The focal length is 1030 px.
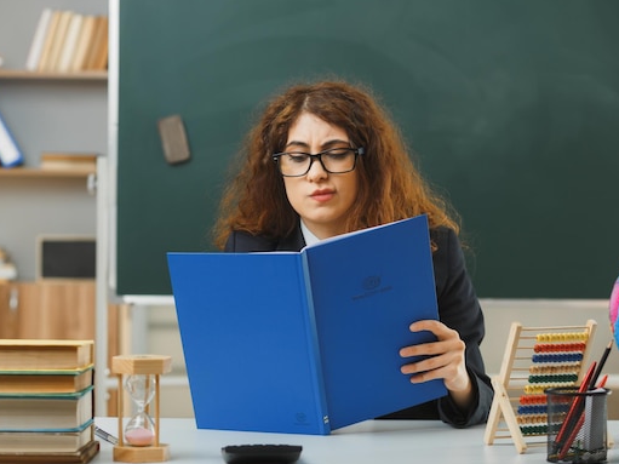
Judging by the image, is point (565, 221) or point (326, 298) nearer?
point (326, 298)

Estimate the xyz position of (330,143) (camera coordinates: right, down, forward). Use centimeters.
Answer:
(5, -20, 229)

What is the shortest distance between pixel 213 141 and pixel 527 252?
3.73 feet

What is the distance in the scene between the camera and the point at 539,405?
1.69m

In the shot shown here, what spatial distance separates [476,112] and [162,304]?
128 cm

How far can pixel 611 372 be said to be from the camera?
3.82 meters

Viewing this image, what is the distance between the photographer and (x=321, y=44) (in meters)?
3.53

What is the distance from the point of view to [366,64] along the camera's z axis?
3527 millimetres

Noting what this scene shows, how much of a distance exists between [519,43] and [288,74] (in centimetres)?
80

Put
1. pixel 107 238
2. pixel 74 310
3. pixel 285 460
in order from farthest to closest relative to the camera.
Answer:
pixel 74 310 → pixel 107 238 → pixel 285 460

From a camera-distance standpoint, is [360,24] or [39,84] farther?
[39,84]

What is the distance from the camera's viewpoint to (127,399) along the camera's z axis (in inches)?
143

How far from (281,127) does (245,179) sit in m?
0.23

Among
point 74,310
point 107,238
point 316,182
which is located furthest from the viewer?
point 74,310

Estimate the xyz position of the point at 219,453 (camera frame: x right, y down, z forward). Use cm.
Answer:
(-14, 33, 154)

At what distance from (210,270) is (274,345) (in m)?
0.16

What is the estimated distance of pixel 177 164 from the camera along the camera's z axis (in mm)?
3506

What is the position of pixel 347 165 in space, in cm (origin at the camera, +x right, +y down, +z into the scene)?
(8, -15, 228)

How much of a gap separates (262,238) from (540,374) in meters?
0.88

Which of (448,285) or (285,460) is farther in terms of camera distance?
(448,285)

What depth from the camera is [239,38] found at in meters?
3.53

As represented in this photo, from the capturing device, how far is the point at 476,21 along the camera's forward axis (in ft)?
11.6

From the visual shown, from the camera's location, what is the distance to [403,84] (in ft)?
11.6
